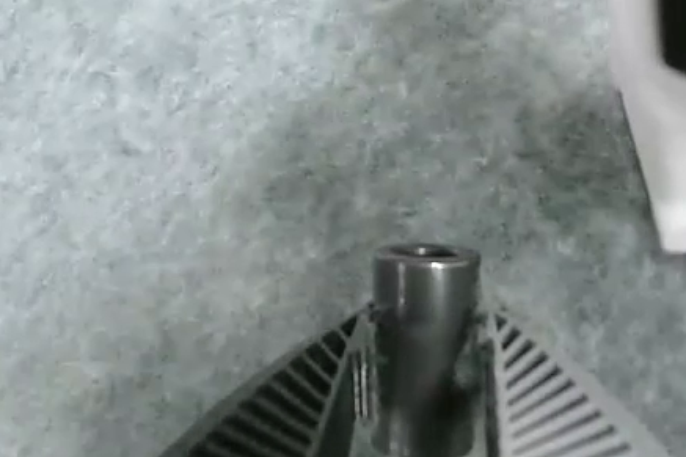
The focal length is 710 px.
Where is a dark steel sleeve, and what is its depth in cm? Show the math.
Position in the image: (426, 285)
Edges: (374, 351), (462, 354)
Size in pixels = sqrt((462 - 374)^2 + (354 - 351)^2) = 88 px
Real size: about 1.6 cm
Depth = focal length * real size / size in pixels = 710 * 1.6 / 88 = 12.9 cm
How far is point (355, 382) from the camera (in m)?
0.125
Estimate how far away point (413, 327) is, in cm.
12.6
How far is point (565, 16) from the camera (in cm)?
21.1
